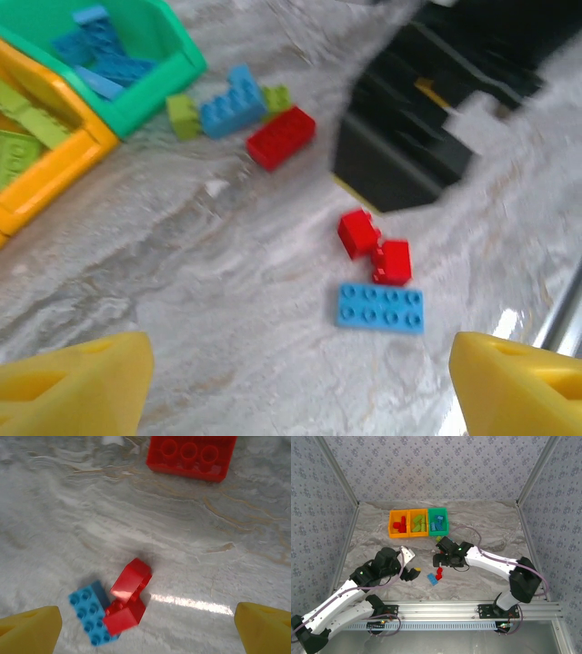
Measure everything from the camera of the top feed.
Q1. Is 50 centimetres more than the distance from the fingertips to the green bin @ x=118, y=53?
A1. Yep.

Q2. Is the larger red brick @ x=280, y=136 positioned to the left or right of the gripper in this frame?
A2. The larger red brick @ x=280, y=136 is positioned to the gripper's left.

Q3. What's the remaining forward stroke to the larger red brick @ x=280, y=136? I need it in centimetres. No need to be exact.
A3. Projected onto the approach axis, the distance from the fingertips to the larger red brick @ x=280, y=136 comes to 27 centimetres.

